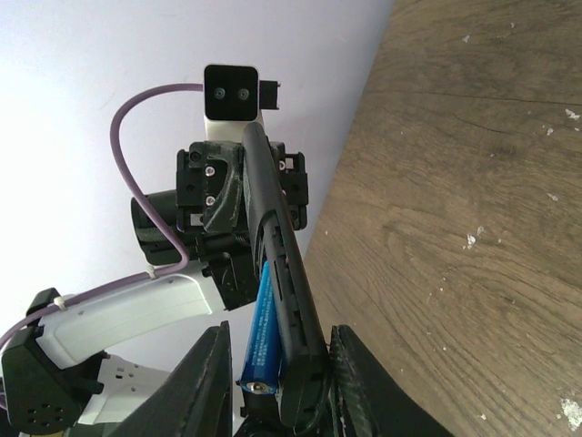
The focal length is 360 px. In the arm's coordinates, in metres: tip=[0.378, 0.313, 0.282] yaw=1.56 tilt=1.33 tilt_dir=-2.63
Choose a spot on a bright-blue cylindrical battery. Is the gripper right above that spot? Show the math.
Bright-blue cylindrical battery: pixel (265, 377)
Going straight down, the gripper lands: right of the picture
Offset right in the picture ≈ 0.023 m, after correcting for the viewing angle (in raw pixels, the point is left of the landing spot)
Offset up in the picture ≈ -0.012 m
Picture right, in the arm's axes = (cos(yaw), sin(yaw)) = (cos(1.56), sin(1.56)) = (0.011, 1.000)
Picture up, in the arm's axes = (-sin(yaw), cos(yaw)) = (-1.000, 0.011)
Move = offset right · picture right + offset up · picture up = 0.023 · (0.011, 1.000) + (-0.012) · (-1.000, 0.011) = (0.012, 0.023) m
New position = tip + move = (0.378, 0.313) + (0.012, 0.023) = (0.390, 0.336) m
Distance to move = √(0.012² + 0.023²) = 0.026 m
Lined up (within 0.02 m)? 0.026 ≥ 0.02, so no
